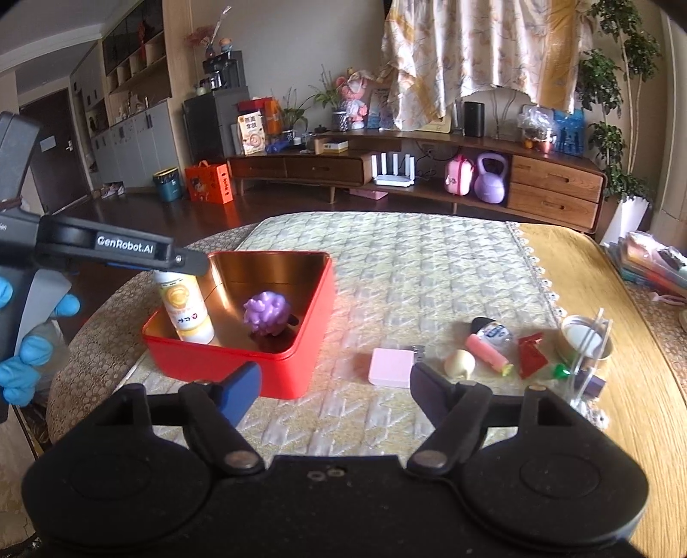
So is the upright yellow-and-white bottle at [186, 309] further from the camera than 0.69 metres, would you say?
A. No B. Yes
A.
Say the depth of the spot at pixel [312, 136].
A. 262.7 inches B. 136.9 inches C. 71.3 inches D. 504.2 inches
C.
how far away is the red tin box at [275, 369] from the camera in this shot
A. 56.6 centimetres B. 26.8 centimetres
B.
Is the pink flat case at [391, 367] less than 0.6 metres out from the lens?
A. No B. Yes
B.
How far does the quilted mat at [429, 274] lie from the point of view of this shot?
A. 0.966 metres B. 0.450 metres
B.
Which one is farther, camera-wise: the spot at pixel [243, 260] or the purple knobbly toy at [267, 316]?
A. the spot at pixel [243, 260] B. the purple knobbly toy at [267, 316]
A.
